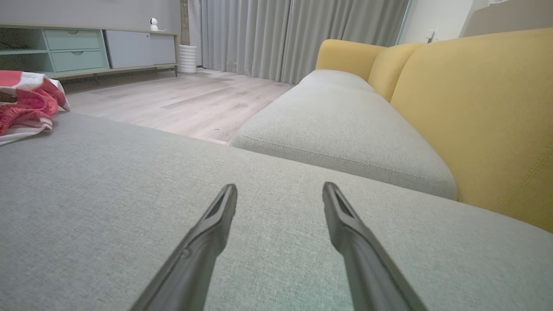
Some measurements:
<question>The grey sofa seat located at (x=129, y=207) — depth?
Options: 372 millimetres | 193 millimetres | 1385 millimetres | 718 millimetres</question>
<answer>193 millimetres</answer>
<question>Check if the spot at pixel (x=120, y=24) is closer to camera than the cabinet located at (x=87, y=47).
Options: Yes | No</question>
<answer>No</answer>
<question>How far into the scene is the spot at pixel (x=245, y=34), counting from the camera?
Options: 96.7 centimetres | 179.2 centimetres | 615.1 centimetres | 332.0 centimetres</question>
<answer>332.0 centimetres</answer>
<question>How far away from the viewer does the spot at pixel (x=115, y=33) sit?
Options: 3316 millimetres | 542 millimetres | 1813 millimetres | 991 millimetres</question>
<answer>1813 millimetres</answer>
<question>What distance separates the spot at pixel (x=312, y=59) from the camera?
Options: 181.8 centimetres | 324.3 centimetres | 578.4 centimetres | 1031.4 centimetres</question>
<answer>324.3 centimetres</answer>
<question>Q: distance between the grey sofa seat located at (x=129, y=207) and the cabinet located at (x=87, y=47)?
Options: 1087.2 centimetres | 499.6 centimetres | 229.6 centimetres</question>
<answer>229.6 centimetres</answer>
